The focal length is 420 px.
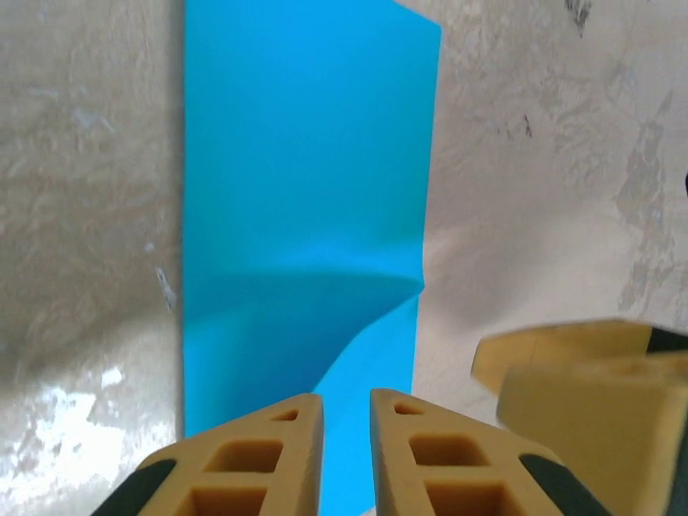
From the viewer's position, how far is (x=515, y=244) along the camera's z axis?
21.6 centimetres

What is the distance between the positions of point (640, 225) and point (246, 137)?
0.333 meters

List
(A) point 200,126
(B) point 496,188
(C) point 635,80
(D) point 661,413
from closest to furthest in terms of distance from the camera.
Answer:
(D) point 661,413, (A) point 200,126, (B) point 496,188, (C) point 635,80

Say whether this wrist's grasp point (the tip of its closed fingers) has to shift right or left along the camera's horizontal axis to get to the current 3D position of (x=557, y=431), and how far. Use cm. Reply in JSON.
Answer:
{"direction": "right", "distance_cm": 5.2}

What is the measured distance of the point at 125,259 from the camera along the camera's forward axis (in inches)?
4.10

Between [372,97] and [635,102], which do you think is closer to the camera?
[372,97]

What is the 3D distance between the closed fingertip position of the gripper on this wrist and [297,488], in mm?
37

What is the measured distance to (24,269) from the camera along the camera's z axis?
0.092 m

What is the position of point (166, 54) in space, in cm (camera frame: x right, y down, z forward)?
(-4.3, -5.0, 10.3)

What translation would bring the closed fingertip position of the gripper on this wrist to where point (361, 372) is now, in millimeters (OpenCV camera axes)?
(8, 11, 68)

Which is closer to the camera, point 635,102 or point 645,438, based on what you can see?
point 645,438

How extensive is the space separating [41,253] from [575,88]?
0.257 metres

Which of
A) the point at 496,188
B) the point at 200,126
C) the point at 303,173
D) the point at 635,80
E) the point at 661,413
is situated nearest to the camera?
the point at 661,413

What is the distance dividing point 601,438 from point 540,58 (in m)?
0.182

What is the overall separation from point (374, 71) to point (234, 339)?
0.327 feet

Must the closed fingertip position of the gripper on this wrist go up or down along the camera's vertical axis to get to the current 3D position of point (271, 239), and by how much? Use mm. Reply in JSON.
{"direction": "up", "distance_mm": 39}

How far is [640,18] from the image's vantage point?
0.876 feet

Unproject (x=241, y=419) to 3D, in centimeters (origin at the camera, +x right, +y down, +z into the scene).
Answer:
(-1.8, 3.1, 7.8)

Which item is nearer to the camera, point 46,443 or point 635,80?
point 46,443

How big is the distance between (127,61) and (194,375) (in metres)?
0.083

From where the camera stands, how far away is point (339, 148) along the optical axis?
13.9cm

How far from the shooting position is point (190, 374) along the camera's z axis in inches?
4.69

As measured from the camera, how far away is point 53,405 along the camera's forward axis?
0.326ft

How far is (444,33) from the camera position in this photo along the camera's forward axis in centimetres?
16.1

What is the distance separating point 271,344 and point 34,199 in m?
0.075

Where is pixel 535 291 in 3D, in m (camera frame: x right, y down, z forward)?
(0.111, 0.021, 0.237)

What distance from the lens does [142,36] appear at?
99 millimetres
